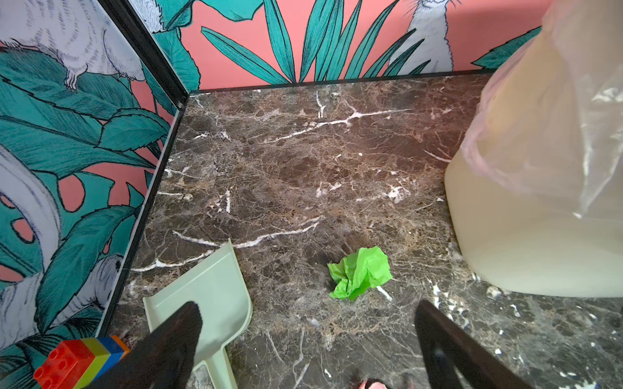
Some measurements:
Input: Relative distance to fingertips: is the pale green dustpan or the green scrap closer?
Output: green scrap
